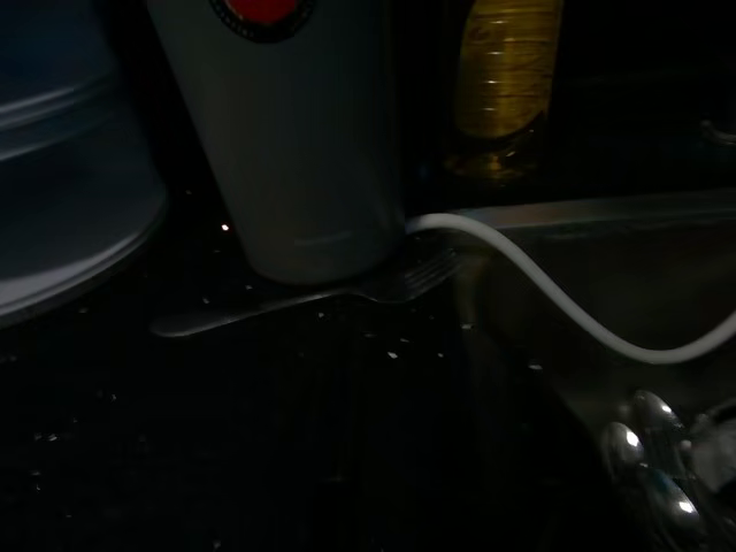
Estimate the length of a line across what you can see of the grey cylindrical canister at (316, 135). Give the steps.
Real span ≈ 10.1 cm
Endpoints: (203, 143), (394, 131)
Span in pixels = √((394 − 203)² + (143 − 131)²) = 191 px
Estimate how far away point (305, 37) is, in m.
0.197
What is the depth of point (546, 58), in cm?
34.6
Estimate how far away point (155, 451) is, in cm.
19.3
